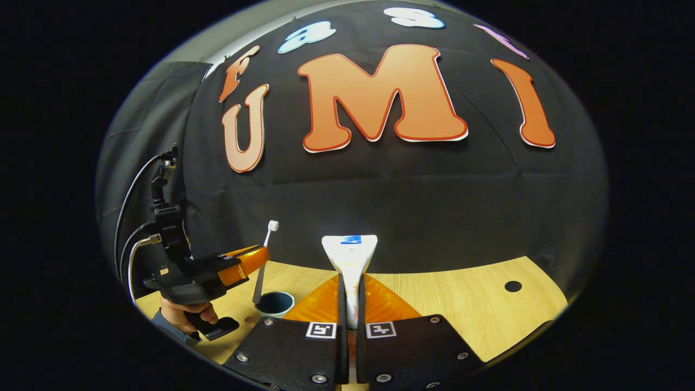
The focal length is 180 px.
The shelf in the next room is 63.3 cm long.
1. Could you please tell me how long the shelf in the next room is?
The shelf in the next room is 63.3 cm long.
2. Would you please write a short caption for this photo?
Two hand-held grippers work above a wooden desk in front of a black cloth decorated with colourful letters.
3. Where along the depth axis is the point at x=337, y=166, counting from the camera? Report lengths in centimetres. A rough figure will do.
Close to 37 cm.
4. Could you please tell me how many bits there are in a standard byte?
There are eight bits in a standard byte.
5. Okay, how far behind the white toothpaste tube at x=349, y=257 does the wooden desktop at x=466, y=303 sit? Report lengths in centimetres. A rough figure will do.
The wooden desktop at x=466, y=303 sits 9 cm further back.
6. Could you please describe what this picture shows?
A fisheye view shows a gripper holding a white tube over a wooden desk, with another gripper, a toothbrush and a cup on the left, and large letters on a black cloth behind.
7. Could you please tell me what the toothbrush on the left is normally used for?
It is normally used for cleaning teeth.
